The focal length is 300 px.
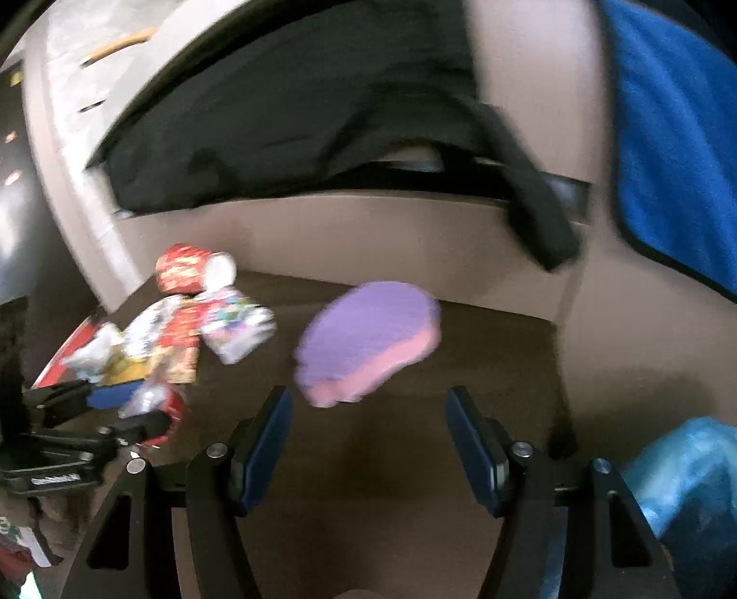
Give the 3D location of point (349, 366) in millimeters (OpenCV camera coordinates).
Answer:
(-12, 42, 182)

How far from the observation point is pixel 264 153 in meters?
0.22

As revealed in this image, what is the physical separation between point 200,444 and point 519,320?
26.8 centimetres

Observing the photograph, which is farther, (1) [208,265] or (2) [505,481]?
(1) [208,265]

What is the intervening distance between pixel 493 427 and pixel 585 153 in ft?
0.54

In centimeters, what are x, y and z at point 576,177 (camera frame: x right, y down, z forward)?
(12.8, -7.7, 13.8)

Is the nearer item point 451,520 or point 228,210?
point 451,520

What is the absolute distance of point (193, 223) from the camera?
0.36 metres

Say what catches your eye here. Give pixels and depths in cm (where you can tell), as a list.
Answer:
- purple-and-pink sponge [366,339]: 19.5 cm
- blue-lined bin [698,479]

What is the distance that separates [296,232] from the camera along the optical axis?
0.923 ft

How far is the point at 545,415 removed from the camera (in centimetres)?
15.9

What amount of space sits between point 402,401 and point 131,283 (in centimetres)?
83.0

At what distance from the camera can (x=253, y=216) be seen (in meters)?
0.29

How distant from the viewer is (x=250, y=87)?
7.22 inches

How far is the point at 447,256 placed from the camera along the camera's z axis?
0.23 metres

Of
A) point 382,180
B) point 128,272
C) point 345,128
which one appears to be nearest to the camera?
point 345,128

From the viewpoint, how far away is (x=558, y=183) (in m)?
0.15

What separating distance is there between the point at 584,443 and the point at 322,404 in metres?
0.35
